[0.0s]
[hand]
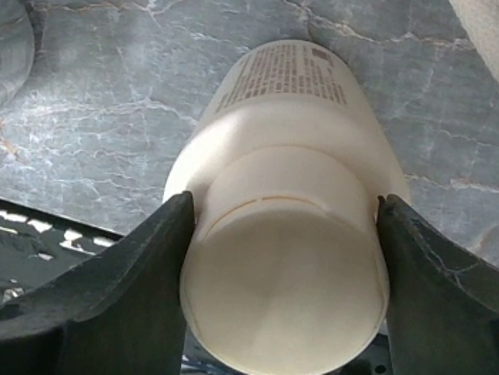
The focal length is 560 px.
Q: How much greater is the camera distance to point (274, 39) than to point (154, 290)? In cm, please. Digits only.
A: 14.8
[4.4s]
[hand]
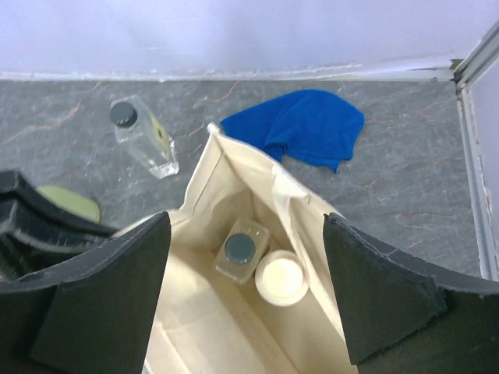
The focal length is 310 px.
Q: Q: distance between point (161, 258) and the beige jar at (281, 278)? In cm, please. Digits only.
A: 24.8
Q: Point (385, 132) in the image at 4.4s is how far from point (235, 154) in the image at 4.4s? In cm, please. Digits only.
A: 39.9
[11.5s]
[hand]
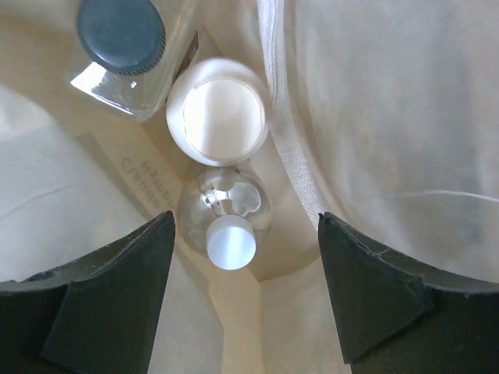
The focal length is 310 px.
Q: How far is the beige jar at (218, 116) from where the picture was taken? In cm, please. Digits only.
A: 16.6
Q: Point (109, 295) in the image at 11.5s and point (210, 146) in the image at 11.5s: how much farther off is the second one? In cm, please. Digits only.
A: 9.1
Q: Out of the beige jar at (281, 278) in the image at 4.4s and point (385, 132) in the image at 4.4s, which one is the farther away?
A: point (385, 132) in the image at 4.4s
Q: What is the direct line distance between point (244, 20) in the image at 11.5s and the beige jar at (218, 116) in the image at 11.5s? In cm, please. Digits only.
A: 17.6
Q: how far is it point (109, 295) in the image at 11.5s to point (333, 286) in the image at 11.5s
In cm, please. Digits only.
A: 8.5
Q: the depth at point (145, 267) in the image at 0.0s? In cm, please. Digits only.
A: 10.0
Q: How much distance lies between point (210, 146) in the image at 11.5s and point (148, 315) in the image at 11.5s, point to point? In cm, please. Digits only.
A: 9.3
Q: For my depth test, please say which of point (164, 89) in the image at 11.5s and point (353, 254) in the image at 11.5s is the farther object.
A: point (164, 89) in the image at 11.5s
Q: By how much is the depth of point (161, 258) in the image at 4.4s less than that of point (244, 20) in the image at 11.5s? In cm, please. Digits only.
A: 16.0
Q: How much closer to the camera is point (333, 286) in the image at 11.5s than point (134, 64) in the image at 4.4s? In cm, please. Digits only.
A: 48.5
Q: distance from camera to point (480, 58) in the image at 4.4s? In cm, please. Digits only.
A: 54.6
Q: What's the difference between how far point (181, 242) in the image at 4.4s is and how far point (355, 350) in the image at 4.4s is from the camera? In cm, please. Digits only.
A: 20.4
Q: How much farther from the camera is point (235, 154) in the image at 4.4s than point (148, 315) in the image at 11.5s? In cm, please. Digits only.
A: 16.2
